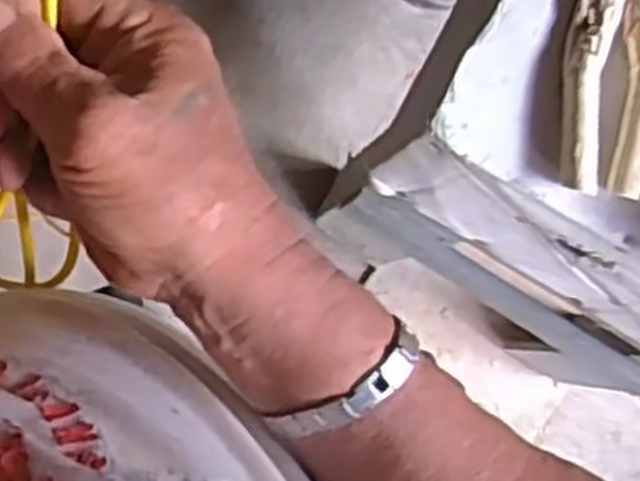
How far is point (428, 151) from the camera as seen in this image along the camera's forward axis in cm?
67.3

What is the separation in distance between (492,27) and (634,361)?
46.4 cm

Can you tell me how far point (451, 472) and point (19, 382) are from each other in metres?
0.136

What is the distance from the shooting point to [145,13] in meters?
0.305

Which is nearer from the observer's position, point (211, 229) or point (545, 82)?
point (211, 229)

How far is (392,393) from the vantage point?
310mm

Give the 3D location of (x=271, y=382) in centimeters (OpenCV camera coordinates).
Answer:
(-1.6, 4.5, 32.0)

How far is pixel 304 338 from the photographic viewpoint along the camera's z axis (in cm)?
30.2

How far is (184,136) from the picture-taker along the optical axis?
28.6 centimetres

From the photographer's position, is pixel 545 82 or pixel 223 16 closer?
pixel 545 82

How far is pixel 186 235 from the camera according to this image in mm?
289

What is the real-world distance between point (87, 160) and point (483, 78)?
0.412m

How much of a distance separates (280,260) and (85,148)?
6.7cm

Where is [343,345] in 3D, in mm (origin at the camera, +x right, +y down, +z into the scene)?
(7, 31, 304)

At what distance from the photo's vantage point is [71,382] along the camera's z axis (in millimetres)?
310

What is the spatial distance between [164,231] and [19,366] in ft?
0.229

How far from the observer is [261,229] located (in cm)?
29.9

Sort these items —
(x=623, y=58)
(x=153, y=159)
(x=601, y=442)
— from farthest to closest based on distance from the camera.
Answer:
1. (x=601, y=442)
2. (x=623, y=58)
3. (x=153, y=159)

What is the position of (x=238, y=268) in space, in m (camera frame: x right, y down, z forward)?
(-0.024, 0.008, 0.297)

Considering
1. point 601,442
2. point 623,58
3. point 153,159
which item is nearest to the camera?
point 153,159

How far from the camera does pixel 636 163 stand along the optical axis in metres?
0.638

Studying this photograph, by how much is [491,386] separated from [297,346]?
1111 mm
